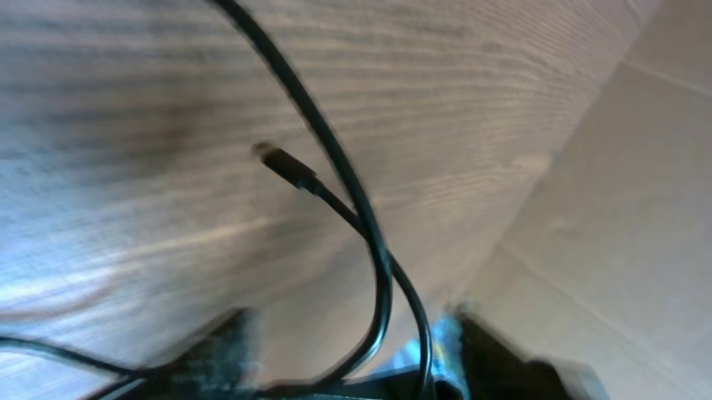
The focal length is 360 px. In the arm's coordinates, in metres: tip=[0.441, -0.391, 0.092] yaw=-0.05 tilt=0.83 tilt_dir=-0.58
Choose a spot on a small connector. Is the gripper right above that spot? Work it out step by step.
Small connector: pixel (287, 167)
Going straight down, the gripper lands at: (188, 152)
Offset right in the image ~ 0.041 m
Offset up in the image ~ -0.032 m
Image right, in the arm's axes = (cos(yaw), sin(yaw)) = (cos(-0.05), sin(-0.05)) = (0.999, -0.050)
Image up, in the arm's axes = (-sin(yaw), cos(yaw)) = (0.050, 0.999)
Move = offset right * image right + offset up * image up = 0.041 * (0.999, -0.050) + (-0.032) * (0.050, 0.999) = (0.039, -0.034) m
Goal = tip + move = (0.441, -0.391) + (0.039, -0.034) = (0.480, -0.425) m
Length of the move = sqrt(0.039**2 + (-0.034)**2) = 0.052 m
Lined up (within 0.02 m)? 0.052 >= 0.02, so no
